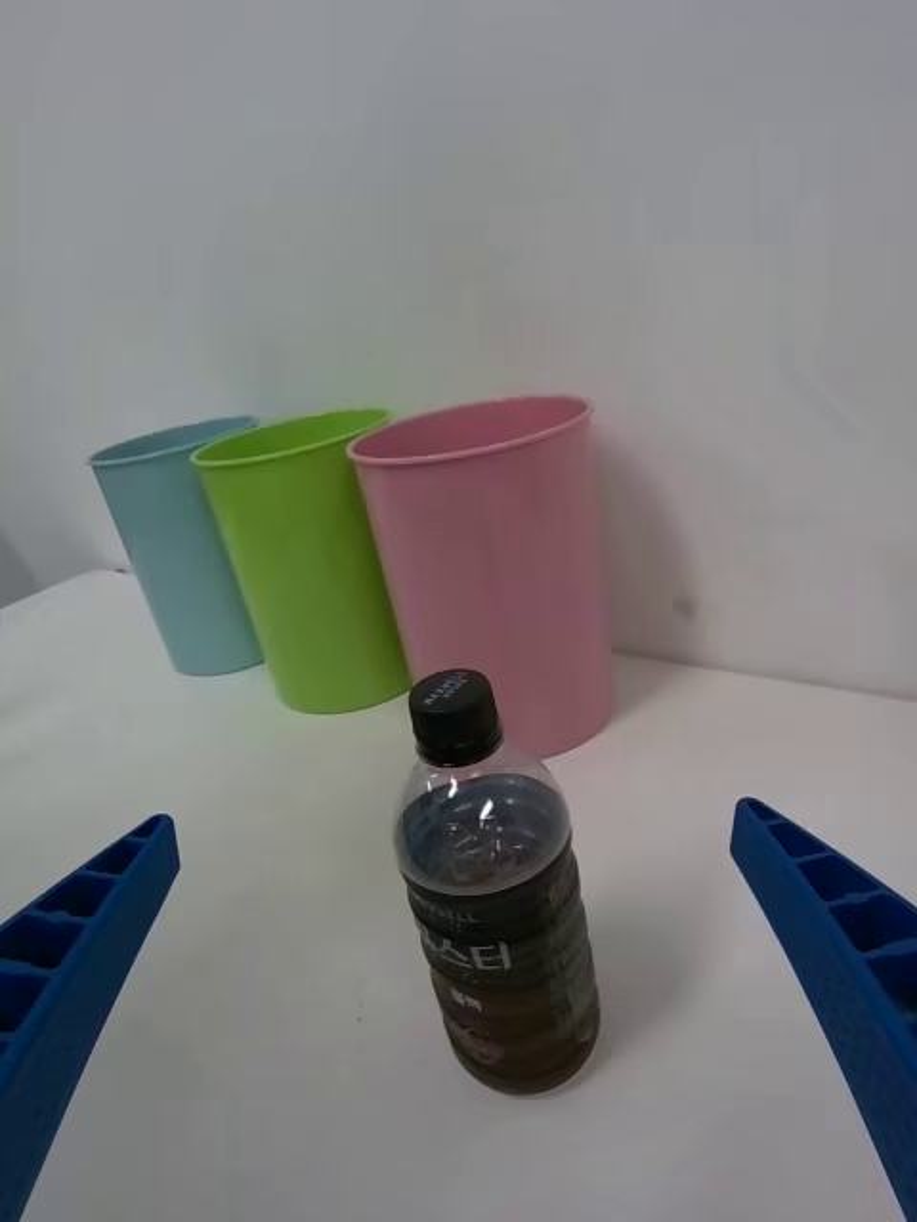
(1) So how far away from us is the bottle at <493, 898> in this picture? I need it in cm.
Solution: 26.1 centimetres.
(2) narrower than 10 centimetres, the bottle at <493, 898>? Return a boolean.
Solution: True
